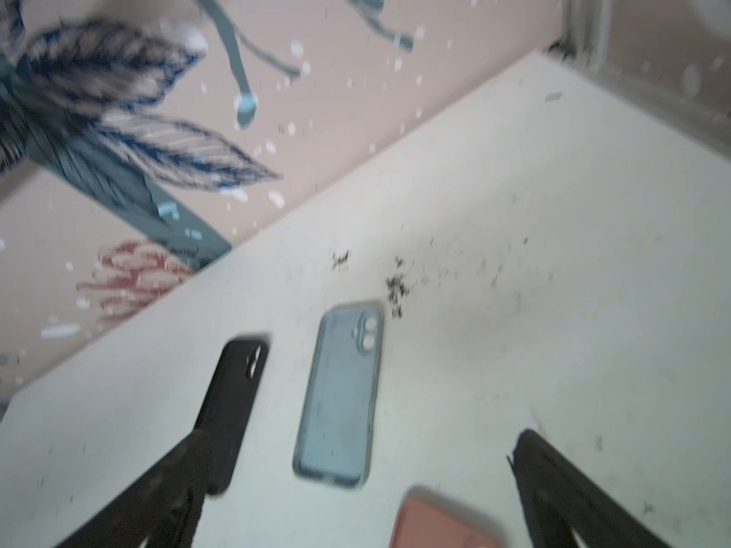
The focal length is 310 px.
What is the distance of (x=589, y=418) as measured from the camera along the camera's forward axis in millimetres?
209

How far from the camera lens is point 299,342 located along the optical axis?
0.351 metres

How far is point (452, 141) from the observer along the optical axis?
39.1 cm

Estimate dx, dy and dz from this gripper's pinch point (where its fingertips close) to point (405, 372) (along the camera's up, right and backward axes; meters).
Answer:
(-0.034, 0.038, -0.185)

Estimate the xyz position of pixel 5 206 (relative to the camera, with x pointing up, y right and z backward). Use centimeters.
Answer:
(8.3, -47.2, -39.7)

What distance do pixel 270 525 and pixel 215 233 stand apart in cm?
38.5

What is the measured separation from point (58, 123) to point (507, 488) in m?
0.560

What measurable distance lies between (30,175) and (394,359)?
49.5 cm

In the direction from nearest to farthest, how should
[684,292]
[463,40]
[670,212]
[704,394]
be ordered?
[704,394] < [684,292] < [670,212] < [463,40]

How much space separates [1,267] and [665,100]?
891mm

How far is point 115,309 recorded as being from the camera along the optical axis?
556 millimetres

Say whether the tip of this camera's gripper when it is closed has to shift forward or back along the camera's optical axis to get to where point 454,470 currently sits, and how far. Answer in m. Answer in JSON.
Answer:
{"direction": "forward", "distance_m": 0.134}

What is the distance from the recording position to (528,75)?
383 mm

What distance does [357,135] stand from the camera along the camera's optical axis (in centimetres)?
44.0

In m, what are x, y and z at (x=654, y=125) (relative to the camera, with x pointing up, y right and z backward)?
(0.127, 0.263, -0.280)

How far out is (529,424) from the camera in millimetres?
221

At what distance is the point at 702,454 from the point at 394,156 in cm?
38.7

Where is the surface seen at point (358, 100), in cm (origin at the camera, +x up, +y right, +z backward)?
(21.7, -1.0, -40.7)

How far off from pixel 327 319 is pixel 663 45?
43.7cm

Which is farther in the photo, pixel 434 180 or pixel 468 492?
pixel 434 180

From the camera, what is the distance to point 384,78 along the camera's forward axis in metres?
0.395

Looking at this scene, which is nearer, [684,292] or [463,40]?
[684,292]

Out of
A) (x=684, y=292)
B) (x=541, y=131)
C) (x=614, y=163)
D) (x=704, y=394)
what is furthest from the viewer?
(x=541, y=131)

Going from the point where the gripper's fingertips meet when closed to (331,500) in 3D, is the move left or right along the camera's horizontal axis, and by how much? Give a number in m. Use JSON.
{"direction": "left", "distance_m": 0.027}

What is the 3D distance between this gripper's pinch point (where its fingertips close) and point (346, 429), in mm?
200

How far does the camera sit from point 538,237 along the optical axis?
28.2 cm
